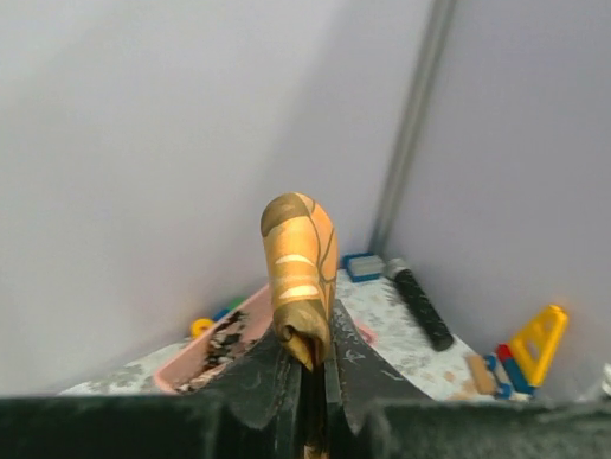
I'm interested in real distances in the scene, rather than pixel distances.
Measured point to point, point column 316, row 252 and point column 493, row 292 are 0.866 m apart.
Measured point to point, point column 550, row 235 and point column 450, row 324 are 0.301 m apart.
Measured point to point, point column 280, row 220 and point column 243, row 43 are 0.575 m apart.
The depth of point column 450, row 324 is 1.005 m.
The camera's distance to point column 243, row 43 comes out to 0.632 m.
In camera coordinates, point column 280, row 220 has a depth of 0.108 m.
